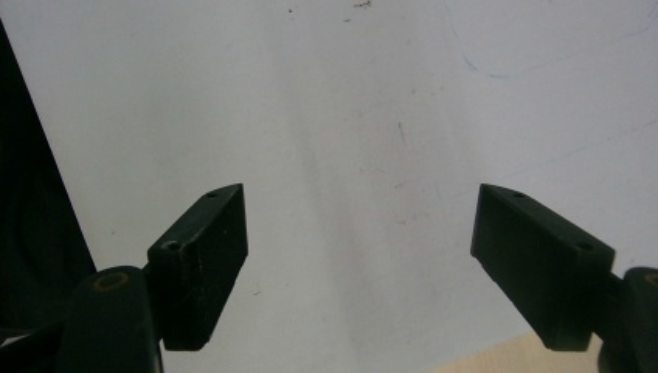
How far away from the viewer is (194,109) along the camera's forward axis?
0.24 meters

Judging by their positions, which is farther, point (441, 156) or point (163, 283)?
point (441, 156)

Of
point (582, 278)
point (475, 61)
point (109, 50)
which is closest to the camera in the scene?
point (582, 278)

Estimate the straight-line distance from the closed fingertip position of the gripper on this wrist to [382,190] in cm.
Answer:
14.1

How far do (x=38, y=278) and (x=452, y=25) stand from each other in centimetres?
43.1

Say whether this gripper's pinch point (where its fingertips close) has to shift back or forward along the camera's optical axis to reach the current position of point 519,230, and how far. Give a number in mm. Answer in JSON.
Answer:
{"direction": "back", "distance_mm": 28}

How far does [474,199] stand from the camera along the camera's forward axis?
10.07 inches

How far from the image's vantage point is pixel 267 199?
0.797ft

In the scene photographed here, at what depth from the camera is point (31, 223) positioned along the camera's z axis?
32.5 cm

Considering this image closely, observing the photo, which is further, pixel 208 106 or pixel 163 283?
pixel 208 106

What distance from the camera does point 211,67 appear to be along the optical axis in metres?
0.24

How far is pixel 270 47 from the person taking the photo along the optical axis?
24.0 centimetres

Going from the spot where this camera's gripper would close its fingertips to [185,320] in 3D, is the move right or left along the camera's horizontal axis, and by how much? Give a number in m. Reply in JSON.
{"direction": "left", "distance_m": 0.039}

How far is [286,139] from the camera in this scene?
24.3cm

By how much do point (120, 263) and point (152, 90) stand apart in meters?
0.12

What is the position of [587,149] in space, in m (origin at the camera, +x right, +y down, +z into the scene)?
(0.203, -0.028, 0.263)

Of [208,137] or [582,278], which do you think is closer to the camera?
[582,278]

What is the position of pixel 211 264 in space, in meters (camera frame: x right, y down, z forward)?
(-0.027, 0.018, 0.079)

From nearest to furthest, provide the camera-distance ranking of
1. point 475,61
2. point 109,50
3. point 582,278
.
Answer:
point 582,278 → point 109,50 → point 475,61

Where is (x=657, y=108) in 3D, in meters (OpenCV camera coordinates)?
(0.261, -0.062, 0.266)

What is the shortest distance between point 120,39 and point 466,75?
24.9 centimetres

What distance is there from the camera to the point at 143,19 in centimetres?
23.3

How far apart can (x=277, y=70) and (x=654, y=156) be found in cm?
30.3

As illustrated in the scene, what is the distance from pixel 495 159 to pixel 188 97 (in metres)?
0.23

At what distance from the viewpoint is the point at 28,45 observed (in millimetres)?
227

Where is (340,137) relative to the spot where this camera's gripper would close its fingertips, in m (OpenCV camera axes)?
(0.000, -0.042, 0.134)

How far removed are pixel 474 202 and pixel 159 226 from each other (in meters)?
0.23
